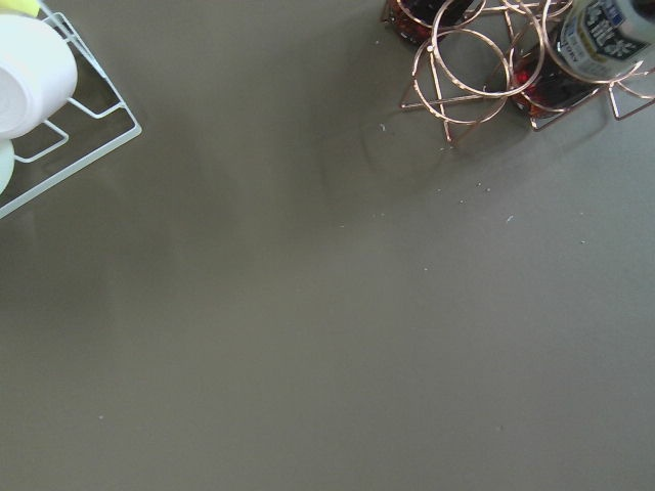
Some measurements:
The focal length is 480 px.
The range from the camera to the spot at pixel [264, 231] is 43.9 centimeters.
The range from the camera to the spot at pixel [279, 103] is 45.3 centimeters.
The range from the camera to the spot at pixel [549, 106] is 43.0 centimeters.
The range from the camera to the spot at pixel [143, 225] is 43.1 centimeters.
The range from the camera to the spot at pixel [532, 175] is 46.8 centimeters.
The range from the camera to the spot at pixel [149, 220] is 43.1 centimeters.
